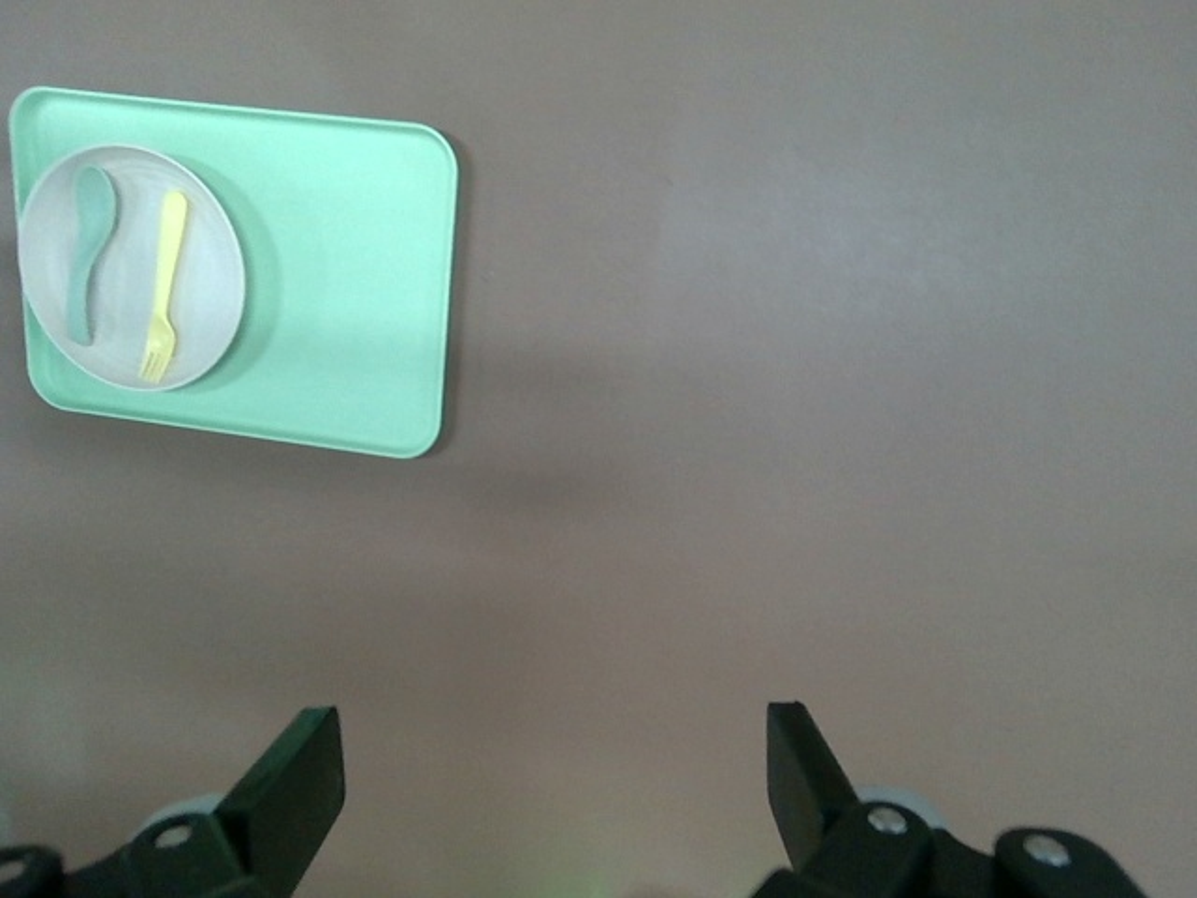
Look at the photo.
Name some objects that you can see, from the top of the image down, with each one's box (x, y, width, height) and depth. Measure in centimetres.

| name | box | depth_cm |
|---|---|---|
| mint green tray | [9, 88, 447, 370] | 58.3 |
| white plate | [19, 146, 226, 245] | 60.6 |
| yellow fork | [138, 191, 51, 193] | 61.4 |

